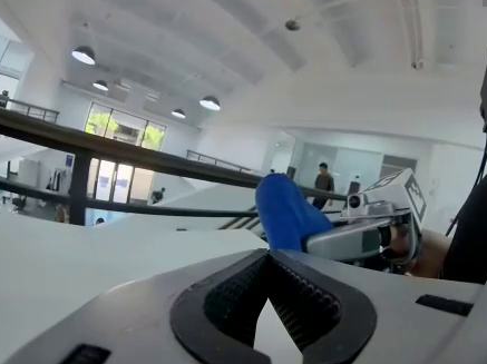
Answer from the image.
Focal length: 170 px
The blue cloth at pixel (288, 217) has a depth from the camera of 14 cm.
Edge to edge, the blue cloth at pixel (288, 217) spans 6 cm.
